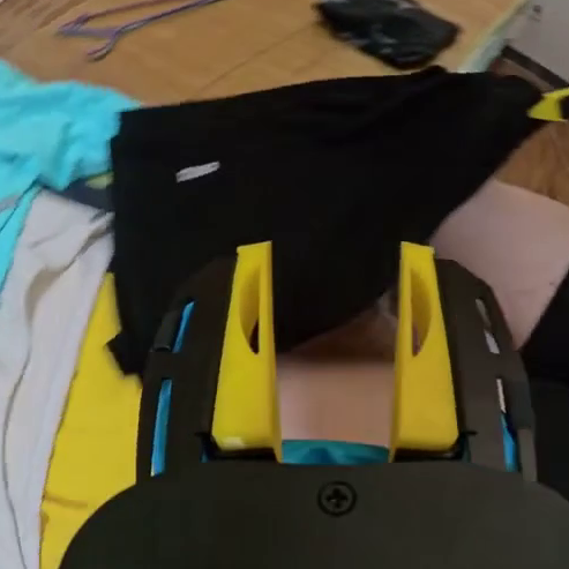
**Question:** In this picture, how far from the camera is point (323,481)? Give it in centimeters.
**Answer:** 5.3cm

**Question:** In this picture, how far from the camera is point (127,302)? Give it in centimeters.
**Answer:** 33.7cm

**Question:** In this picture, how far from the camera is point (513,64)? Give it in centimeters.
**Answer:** 121.9cm

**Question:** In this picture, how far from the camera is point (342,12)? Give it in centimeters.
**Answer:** 47.1cm

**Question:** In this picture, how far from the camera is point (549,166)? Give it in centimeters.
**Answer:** 107.3cm

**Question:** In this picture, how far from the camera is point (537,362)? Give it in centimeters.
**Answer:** 30.5cm

